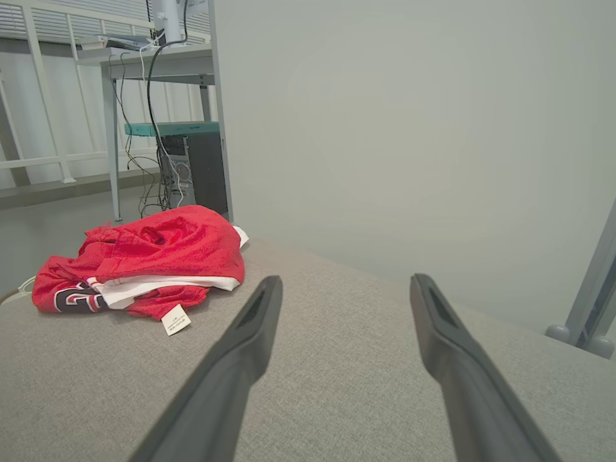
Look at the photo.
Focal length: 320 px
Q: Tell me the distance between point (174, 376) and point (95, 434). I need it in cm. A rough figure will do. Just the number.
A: 7
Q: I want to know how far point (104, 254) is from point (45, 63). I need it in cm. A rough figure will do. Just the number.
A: 257
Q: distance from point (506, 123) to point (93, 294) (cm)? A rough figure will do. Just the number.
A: 68
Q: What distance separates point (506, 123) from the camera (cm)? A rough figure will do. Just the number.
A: 55
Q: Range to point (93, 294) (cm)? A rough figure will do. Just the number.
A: 39
